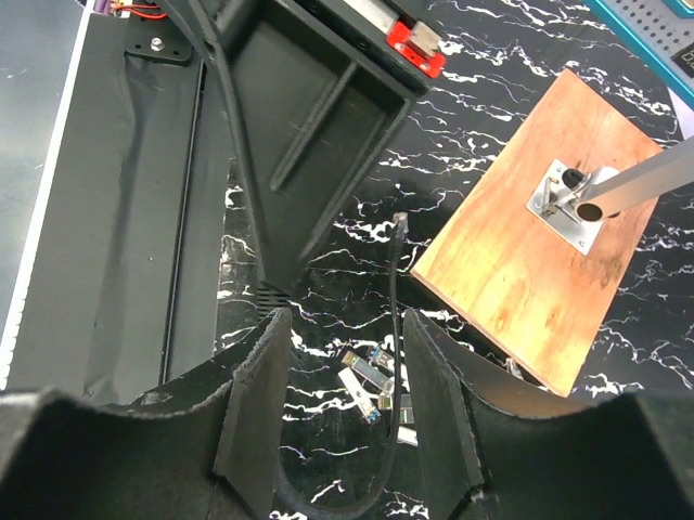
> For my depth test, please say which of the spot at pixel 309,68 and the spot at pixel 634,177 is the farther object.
The spot at pixel 634,177.
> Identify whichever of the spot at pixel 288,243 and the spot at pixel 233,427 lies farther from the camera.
The spot at pixel 288,243.
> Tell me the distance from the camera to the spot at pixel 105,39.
About 47.0 centimeters.
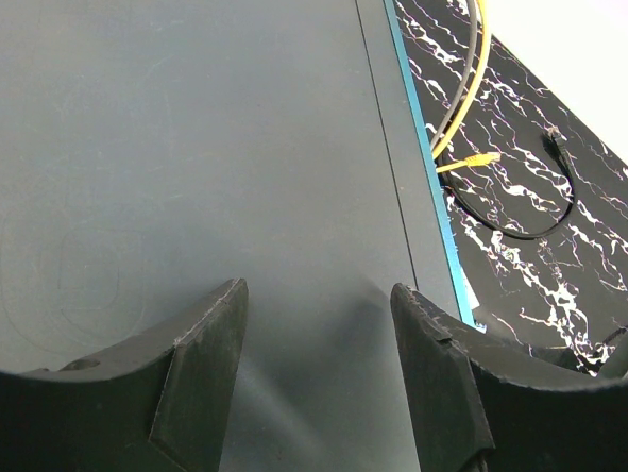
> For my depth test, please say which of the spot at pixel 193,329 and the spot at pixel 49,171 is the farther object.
The spot at pixel 49,171.
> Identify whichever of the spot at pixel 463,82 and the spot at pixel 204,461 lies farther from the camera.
The spot at pixel 463,82.
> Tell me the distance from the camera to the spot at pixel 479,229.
About 54.1 centimeters.
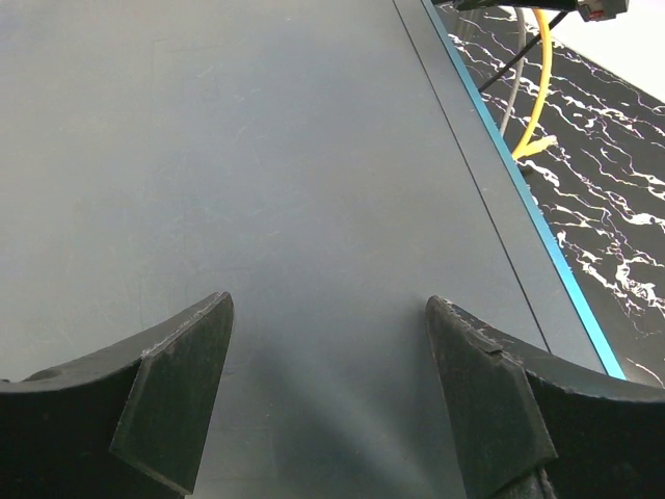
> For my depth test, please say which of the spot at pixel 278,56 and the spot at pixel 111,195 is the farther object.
The spot at pixel 278,56.
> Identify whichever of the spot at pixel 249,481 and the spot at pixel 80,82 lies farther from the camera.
The spot at pixel 80,82.
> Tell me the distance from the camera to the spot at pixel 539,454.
About 7.0 centimeters.
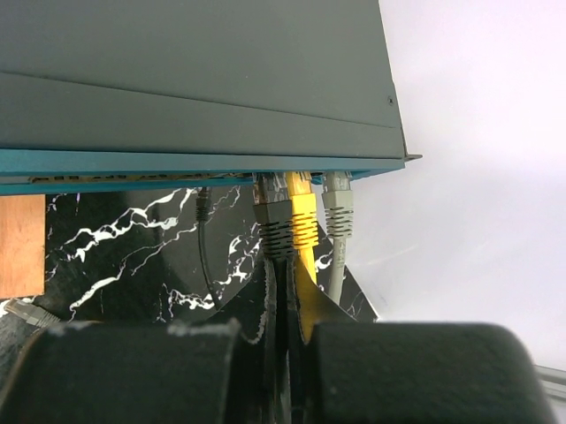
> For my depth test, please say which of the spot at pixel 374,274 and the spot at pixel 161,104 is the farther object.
The spot at pixel 374,274.
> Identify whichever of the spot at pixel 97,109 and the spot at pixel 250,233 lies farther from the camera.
The spot at pixel 250,233.
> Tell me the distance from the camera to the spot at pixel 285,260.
About 13.2 centimeters.
